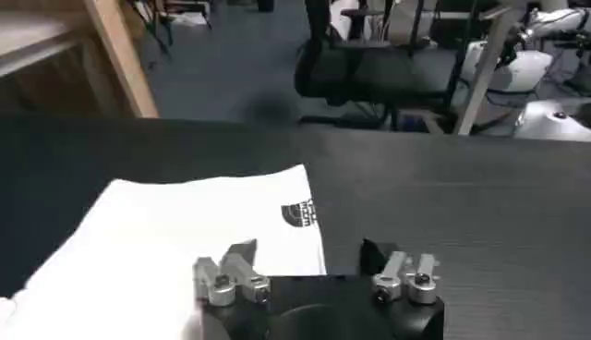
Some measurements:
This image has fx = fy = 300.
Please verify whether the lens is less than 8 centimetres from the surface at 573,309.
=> no
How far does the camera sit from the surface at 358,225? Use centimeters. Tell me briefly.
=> Roughly 24.0 centimetres.
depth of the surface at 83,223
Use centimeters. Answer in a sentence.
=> It's 24.4 centimetres away.
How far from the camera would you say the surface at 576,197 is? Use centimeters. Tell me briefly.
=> Roughly 26.2 centimetres.
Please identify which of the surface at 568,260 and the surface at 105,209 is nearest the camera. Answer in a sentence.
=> That's the surface at 568,260.
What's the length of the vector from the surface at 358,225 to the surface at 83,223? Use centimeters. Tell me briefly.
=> Close to 22.4 centimetres.
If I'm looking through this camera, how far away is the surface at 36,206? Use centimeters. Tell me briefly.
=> Looks like 26.2 centimetres.
